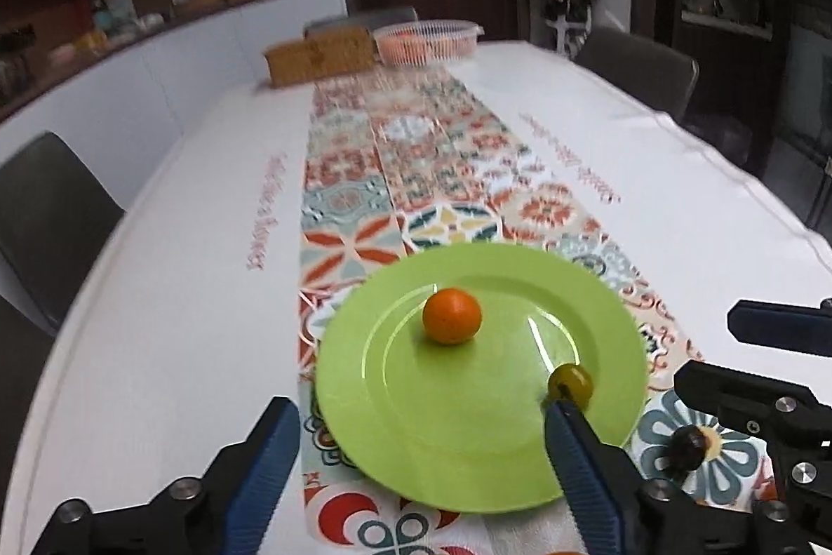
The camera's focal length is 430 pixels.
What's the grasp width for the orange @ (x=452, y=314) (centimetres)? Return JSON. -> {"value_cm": 4.0}
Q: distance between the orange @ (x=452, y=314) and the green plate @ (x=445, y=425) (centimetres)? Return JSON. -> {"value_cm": 7.3}
